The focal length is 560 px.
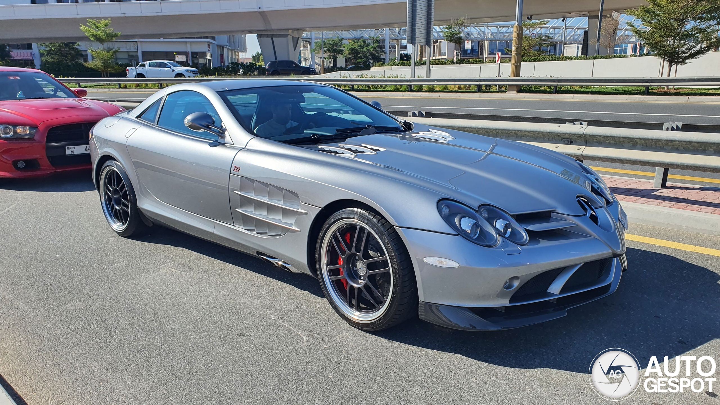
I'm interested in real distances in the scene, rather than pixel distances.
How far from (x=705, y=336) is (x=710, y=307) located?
0.41m

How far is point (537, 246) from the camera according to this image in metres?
2.78

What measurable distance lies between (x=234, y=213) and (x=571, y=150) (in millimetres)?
3476

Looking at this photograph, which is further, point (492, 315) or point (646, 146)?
point (646, 146)

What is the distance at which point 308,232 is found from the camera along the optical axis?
10.9 ft

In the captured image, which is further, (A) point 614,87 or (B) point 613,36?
(B) point 613,36

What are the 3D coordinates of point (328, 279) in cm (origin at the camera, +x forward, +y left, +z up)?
(330, 18, -46)

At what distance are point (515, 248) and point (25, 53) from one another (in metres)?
83.2

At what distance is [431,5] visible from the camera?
2569 cm

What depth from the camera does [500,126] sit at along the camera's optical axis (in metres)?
6.24

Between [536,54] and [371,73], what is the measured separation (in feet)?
38.6

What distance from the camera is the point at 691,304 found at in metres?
3.37

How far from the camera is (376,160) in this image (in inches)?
132

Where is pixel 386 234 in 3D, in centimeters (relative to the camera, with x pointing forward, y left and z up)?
(291, -14, -17)

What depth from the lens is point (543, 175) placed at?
3.41 metres

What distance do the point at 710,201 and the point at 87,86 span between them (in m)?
31.2

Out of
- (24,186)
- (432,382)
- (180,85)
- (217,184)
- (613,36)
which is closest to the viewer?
(432,382)

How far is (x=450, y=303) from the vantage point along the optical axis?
2783 mm

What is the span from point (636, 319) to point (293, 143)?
2.37 m

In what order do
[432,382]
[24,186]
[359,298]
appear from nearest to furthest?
[432,382] → [359,298] → [24,186]

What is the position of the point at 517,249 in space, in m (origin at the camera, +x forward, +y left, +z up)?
(2.73, -0.77, -0.23)

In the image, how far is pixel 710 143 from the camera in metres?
4.80
